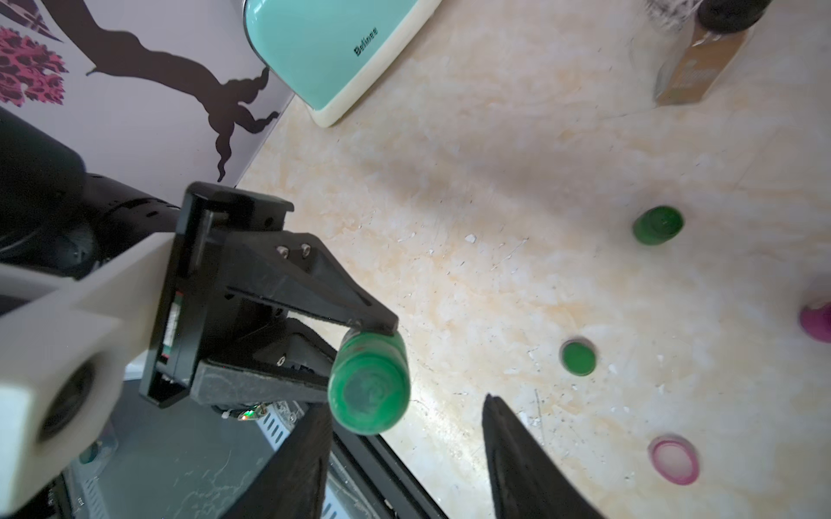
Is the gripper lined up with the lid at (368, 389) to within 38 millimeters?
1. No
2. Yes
2
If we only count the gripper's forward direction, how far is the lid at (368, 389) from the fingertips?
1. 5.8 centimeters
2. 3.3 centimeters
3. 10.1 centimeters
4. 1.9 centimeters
4
